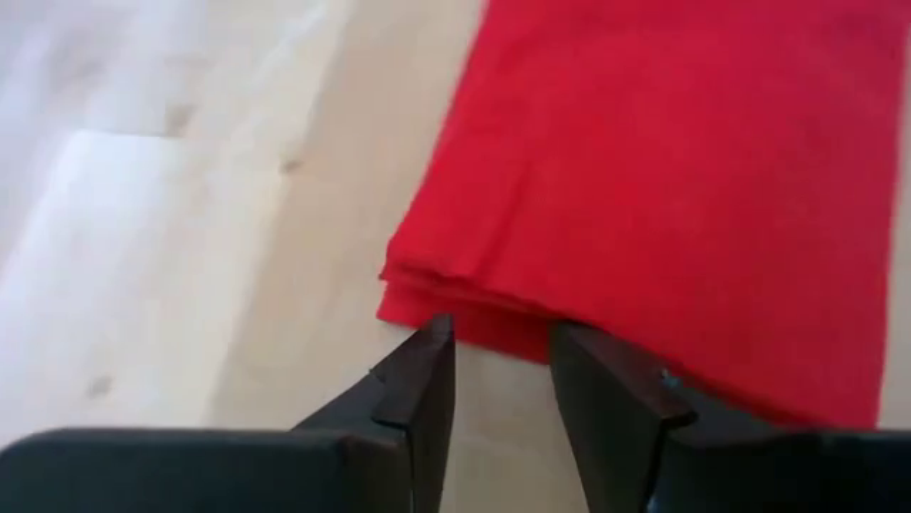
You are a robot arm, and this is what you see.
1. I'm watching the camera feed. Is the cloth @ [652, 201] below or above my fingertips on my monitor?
above
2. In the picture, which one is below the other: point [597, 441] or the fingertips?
point [597, 441]
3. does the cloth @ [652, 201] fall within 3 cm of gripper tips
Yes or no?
no
